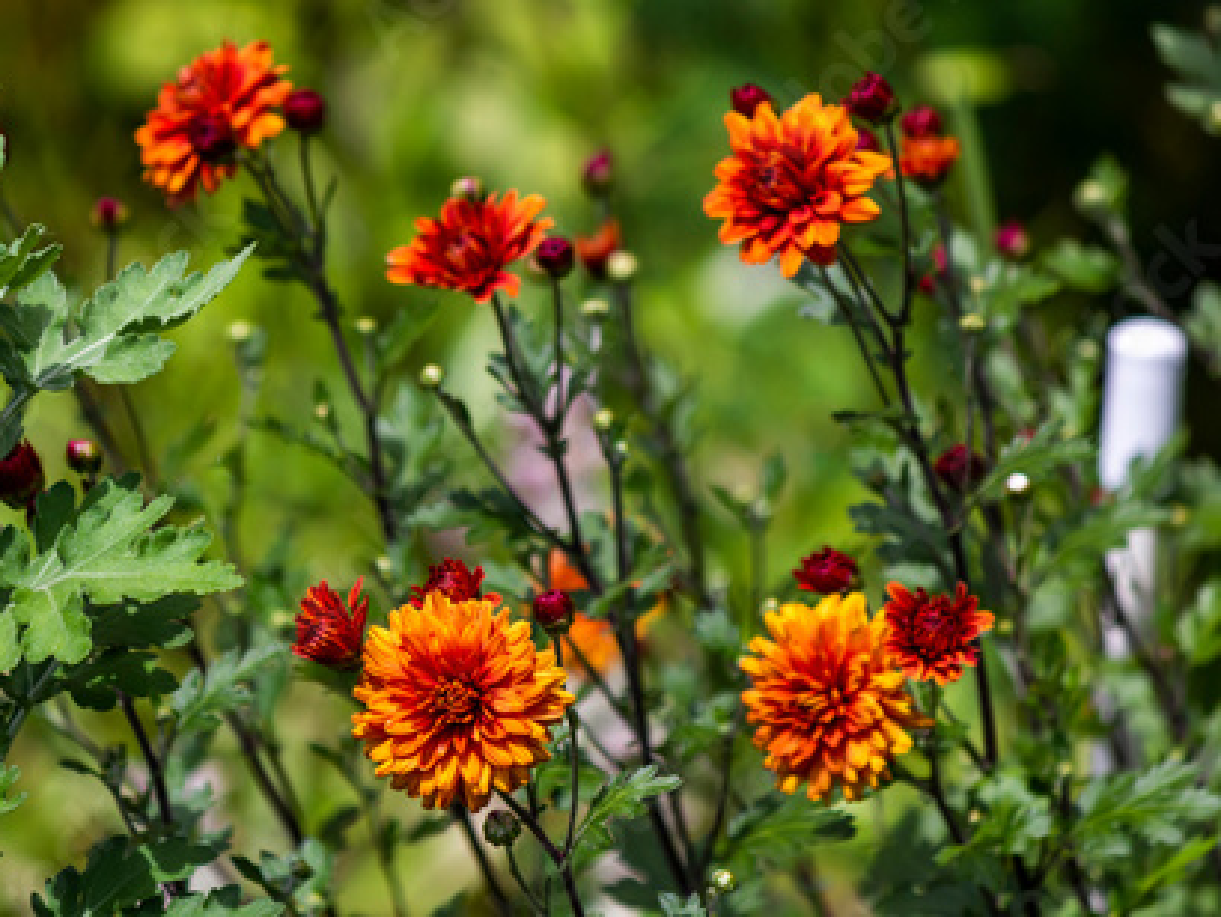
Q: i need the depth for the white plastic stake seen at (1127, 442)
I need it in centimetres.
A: Roughly 75.0 centimetres.
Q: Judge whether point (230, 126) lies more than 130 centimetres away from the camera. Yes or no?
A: No.
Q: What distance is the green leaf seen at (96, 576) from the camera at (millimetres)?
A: Roughly 480 millimetres.
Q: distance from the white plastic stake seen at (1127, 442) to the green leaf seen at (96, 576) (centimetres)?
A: Roughly 39.9 centimetres.
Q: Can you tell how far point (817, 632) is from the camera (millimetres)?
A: Roughly 492 millimetres.
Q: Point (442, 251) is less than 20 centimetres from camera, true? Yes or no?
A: No.
